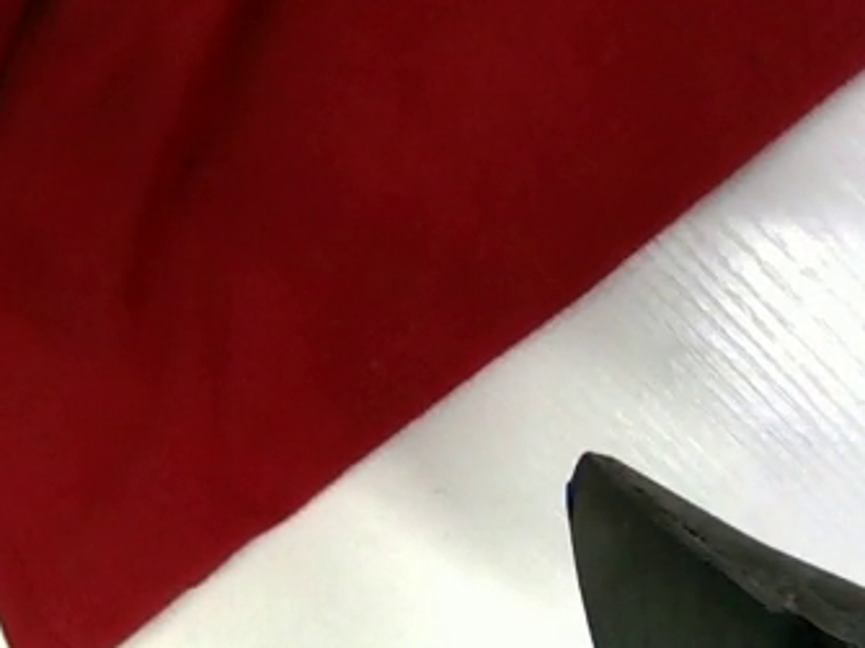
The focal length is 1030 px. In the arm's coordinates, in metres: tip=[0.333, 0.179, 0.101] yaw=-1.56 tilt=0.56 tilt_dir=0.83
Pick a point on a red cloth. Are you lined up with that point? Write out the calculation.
Red cloth: at (143, 96)
Spot straight below the gripper: (427, 296)
Error right in the picture ~ -0.060 m
Error up in the picture ~ 0.035 m
Picture right, in the arm's axes = (cos(yaw), sin(yaw)) = (cos(-1.56), sin(-1.56)) = (0.011, -1.000)
Picture up, in the arm's axes = (-sin(yaw), cos(yaw)) = (1.000, 0.011)
Move = error right * picture right + error up * picture up = -0.060 * (0.011, -1.000) + 0.035 * (1.000, 0.011) = (0.034, 0.060) m
New position = tip + move = (0.333, 0.179) + (0.034, 0.060) = (0.367, 0.239) m
Length of the move = sqrt(0.034**2 + 0.060**2) = 0.069 m
Lined up (within 0.02 m)? 0.069 >= 0.02, so no
